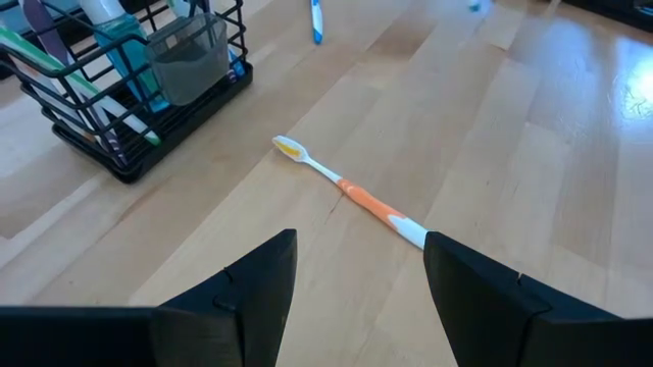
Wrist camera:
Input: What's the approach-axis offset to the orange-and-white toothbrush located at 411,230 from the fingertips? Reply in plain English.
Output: Depth-wise, along the approach, the orange-and-white toothbrush located at 411,230 lies in front of the fingers by 5.2 inches.
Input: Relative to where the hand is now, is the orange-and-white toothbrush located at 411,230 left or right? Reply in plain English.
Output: Horizontally, the orange-and-white toothbrush located at 411,230 is offset from the gripper to the right.
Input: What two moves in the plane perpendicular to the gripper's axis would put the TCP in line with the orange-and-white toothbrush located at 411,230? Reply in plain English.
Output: In gripper coordinates, pointing the fingers straight at the orange-and-white toothbrush located at 411,230 calls for a shift of 2.1 inches to the right and 2.5 inches down.
